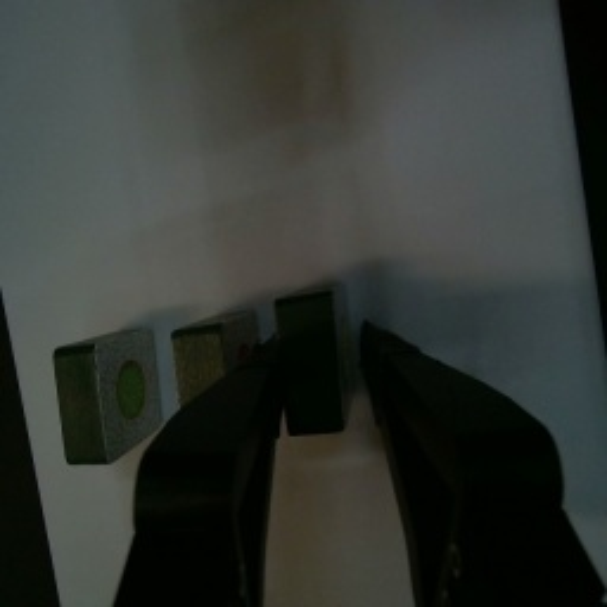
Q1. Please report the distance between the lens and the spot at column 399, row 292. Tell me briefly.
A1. The spot at column 399, row 292 lies at roughly 6.0 in from the camera.

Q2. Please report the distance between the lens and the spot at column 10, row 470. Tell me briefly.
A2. The spot at column 10, row 470 lies at roughly 7.9 in from the camera.

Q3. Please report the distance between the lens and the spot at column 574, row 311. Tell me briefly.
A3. The spot at column 574, row 311 lies at roughly 5.5 in from the camera.

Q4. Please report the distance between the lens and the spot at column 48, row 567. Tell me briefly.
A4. The spot at column 48, row 567 lies at roughly 7.9 in from the camera.

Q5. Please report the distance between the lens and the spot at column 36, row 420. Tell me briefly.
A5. The spot at column 36, row 420 lies at roughly 7.7 in from the camera.

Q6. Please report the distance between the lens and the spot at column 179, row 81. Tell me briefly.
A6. The spot at column 179, row 81 lies at roughly 6.5 in from the camera.

